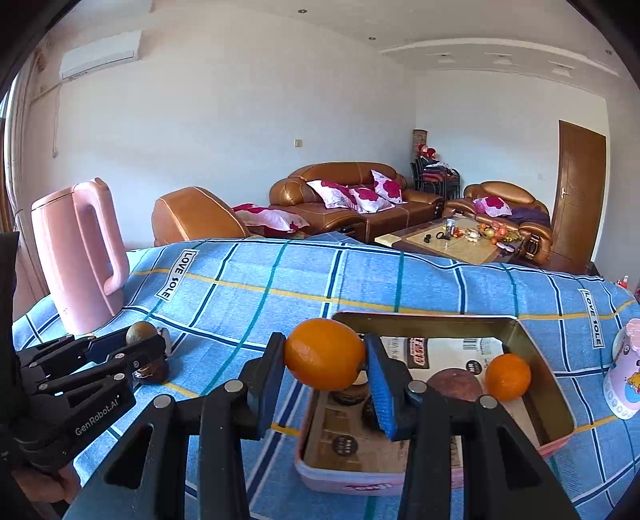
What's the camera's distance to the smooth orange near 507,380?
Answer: 15.0 centimetres
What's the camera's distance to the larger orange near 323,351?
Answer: 10.5 centimetres
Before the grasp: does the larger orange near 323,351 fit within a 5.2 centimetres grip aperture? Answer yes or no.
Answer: yes
